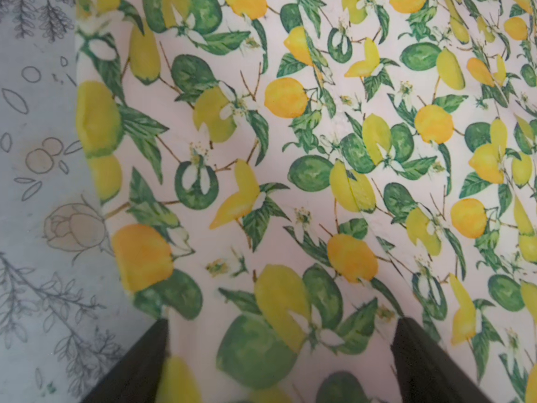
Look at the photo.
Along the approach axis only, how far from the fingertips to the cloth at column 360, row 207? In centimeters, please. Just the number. 6.4
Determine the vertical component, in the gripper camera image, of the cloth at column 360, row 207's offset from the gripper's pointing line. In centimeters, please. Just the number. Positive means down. -0.2
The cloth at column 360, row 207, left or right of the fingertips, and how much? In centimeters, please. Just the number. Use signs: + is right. 3.5
